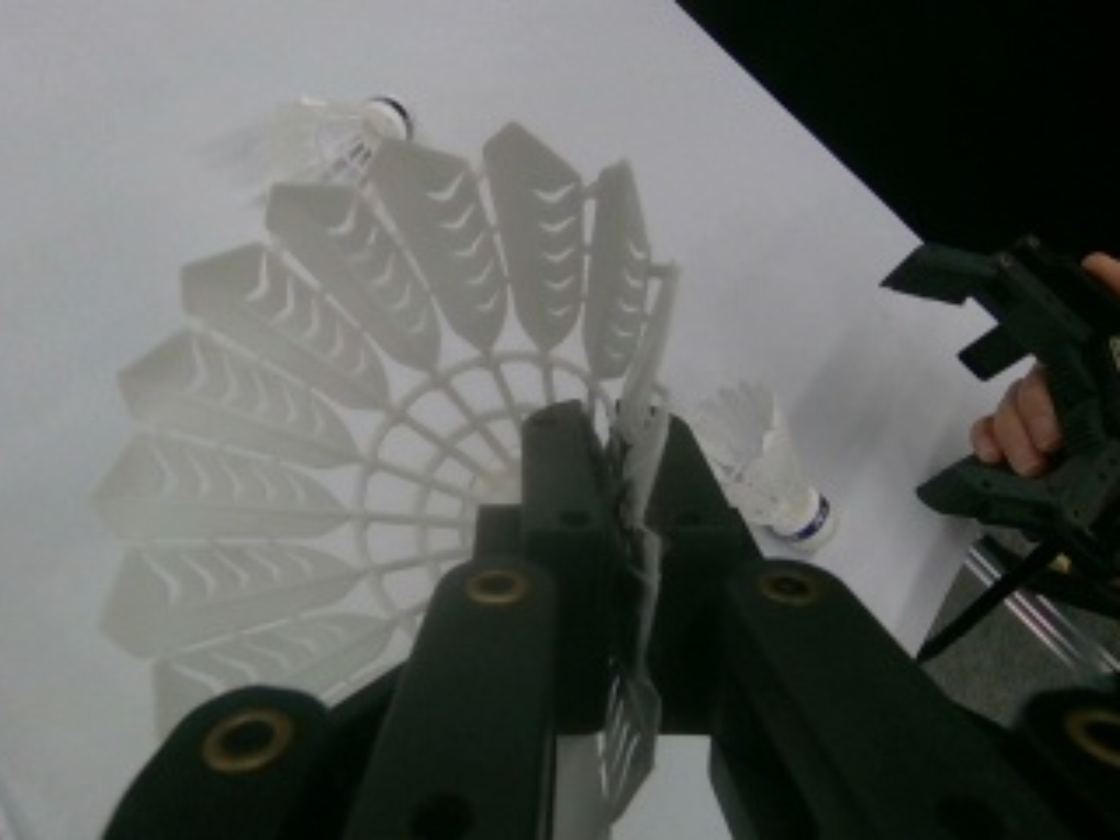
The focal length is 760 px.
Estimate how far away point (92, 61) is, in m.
0.32
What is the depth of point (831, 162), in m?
0.49
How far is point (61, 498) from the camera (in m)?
0.25
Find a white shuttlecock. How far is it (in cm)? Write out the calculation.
Position in the image: (799, 516)
Edge pixels: (721, 390), (803, 549)
Size in the image = sqrt((803 - 721)^2 + (549 - 390)^2) = 179 px
Actual size ≈ 7.9 cm
Distance = focal length * actual size / size in the image = 760 * 7.9 / 179 = 33.5 cm
